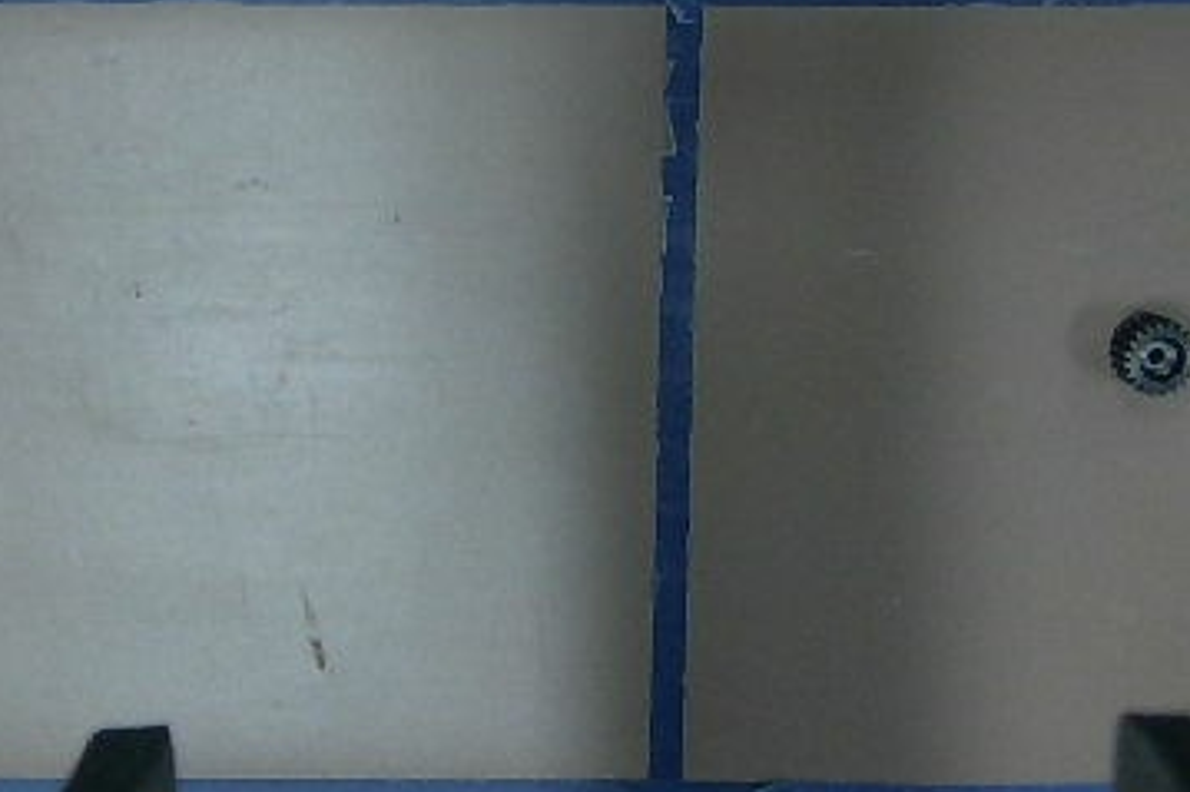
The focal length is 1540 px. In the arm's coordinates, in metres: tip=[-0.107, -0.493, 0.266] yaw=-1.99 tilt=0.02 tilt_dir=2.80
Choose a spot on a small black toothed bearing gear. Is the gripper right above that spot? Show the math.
Small black toothed bearing gear: at (1151, 346)
Spot straight below the gripper: (566, 279)
Offset right in the image ~ 0.162 m
Offset up in the image ~ -0.021 m
Image right, in the arm's axes = (cos(yaw), sin(yaw)) = (cos(-1.99), sin(-1.99)) = (-0.407, -0.913)
Image up, in the arm's axes = (-sin(yaw), cos(yaw)) = (0.913, -0.407)
Move = offset right * image right + offset up * image up = 0.162 * (-0.407, -0.913) + (-0.021) * (0.913, -0.407) = (-0.085, -0.139) m
Goal = tip + move = (-0.107, -0.493) + (-0.085, -0.139) = (-0.192, -0.632) m
Distance to move = sqrt((-0.085)**2 + (-0.139)**2) = 0.163 m
Lined up (within 0.02 m)? 0.163 >= 0.02, so no
